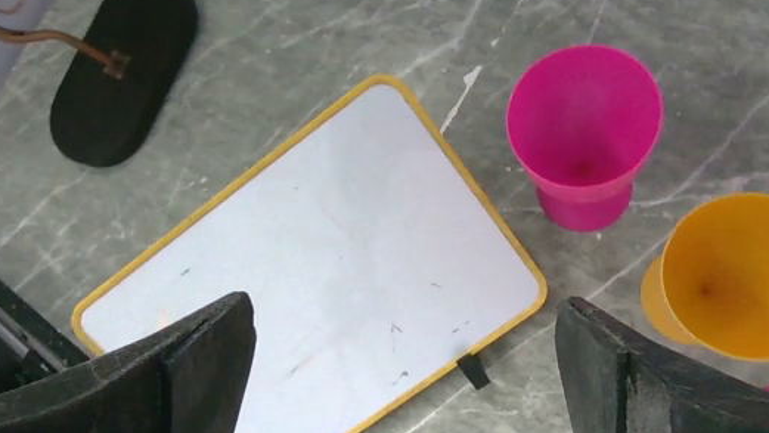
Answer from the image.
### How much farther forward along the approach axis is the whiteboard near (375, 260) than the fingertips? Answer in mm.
approx. 170 mm

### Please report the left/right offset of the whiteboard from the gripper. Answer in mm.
35 mm to the left

